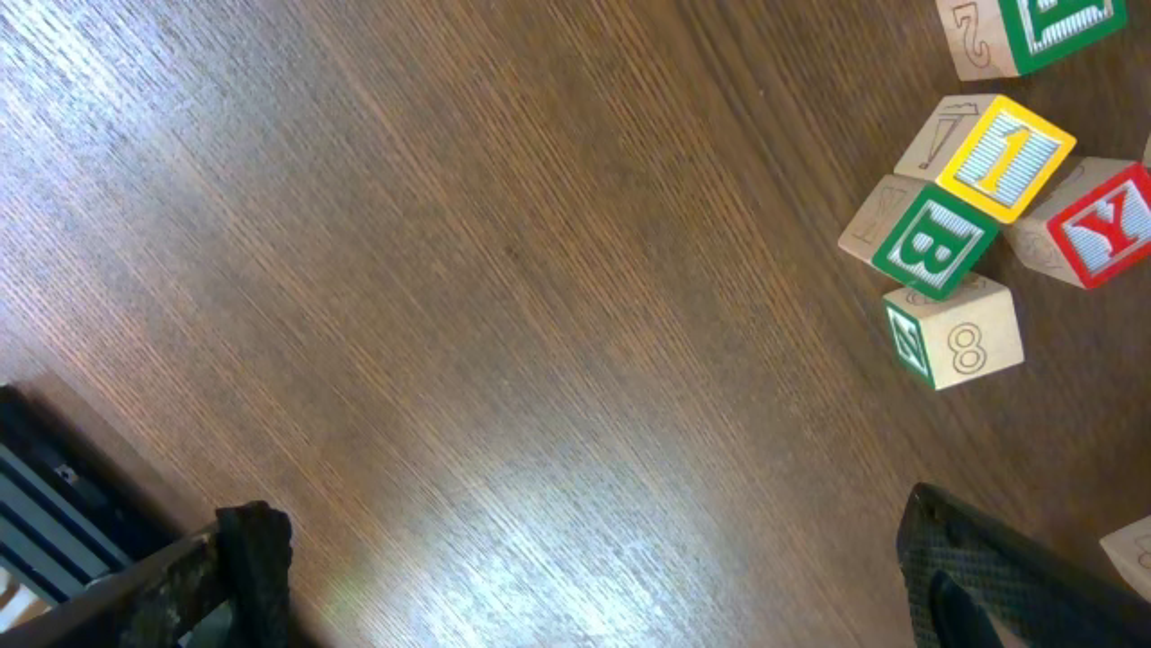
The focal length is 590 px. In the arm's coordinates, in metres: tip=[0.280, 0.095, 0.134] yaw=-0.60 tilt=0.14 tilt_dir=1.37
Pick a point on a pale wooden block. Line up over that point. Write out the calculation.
Pale wooden block: pixel (957, 333)
Where the gripper would land: (595, 294)
Offset right in the image ~ 0.125 m
Offset up in the image ~ -0.002 m
Image right, in the arm's axes = (cos(yaw), sin(yaw)) = (cos(-0.60), sin(-0.60)) = (0.825, -0.565)
Image up, in the arm's axes = (-sin(yaw), cos(yaw)) = (0.565, 0.825)
Move = offset right * image right + offset up * image up = 0.125 * (0.825, -0.565) + (-0.002) * (0.565, 0.825) = (0.102, -0.072) m
Target = tip + move = (0.280, 0.095) + (0.102, -0.072) = (0.382, 0.023) m
Distance to move = sqrt(0.102**2 + (-0.072)**2) = 0.125 m
Lined up already (within 0.02 m)? 0.125 >= 0.02, so no
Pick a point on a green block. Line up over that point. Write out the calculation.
Green block: pixel (941, 236)
Where the gripper would land: (595, 294)
Offset right in the image ~ 0.113 m
Offset up in the image ~ 0.031 m
Image right, in the arm's axes = (cos(yaw), sin(yaw)) = (cos(-0.60), sin(-0.60)) = (0.825, -0.565)
Image up, in the arm's axes = (-sin(yaw), cos(yaw)) = (0.565, 0.825)
Move = offset right * image right + offset up * image up = 0.113 * (0.825, -0.565) + 0.031 * (0.565, 0.825) = (0.111, -0.038) m
Target = tip + move = (0.280, 0.095) + (0.111, -0.038) = (0.391, 0.057) m
Distance to move = sqrt(0.111**2 + (-0.038)**2) = 0.117 m
Lined up already (within 0.02 m)? 0.117 >= 0.02, so no
